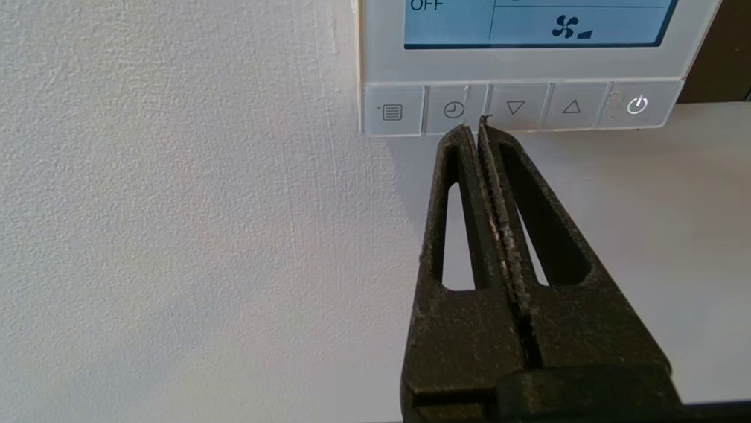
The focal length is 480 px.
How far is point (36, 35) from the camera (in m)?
0.119
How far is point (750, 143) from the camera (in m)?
0.170
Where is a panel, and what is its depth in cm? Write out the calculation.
Position in the image: (526, 68)
Edge pixels: (359, 16), (714, 16)
Size in the image = 714 - 359 = 355 px
Physical size ≈ 8.8 cm
Depth = focal length × physical size / size in the image = 480 × 8.8 / 355 = 11.9 cm
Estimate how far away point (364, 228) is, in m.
0.173
